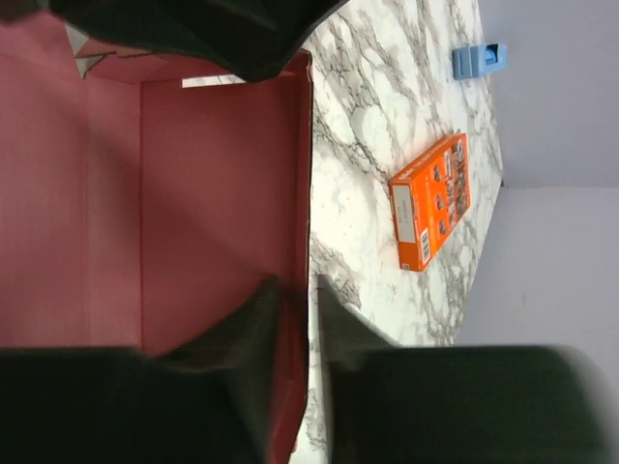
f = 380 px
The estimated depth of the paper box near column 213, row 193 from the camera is 160 millimetres.
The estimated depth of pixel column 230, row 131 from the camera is 154 millimetres.
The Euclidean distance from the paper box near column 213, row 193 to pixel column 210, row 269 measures 32 millimetres.
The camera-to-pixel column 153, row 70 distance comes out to 154 millimetres.
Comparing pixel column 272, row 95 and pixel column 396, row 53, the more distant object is pixel column 396, row 53.
